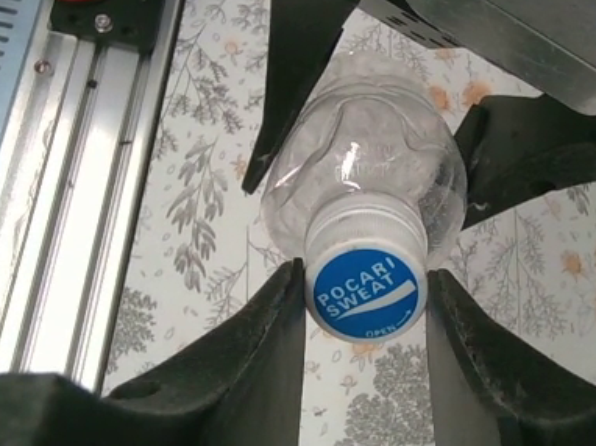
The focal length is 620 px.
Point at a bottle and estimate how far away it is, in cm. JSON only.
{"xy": [364, 197], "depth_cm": 15.5}
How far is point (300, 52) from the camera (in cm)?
17.1
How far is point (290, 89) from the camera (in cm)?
18.5
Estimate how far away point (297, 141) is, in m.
0.195
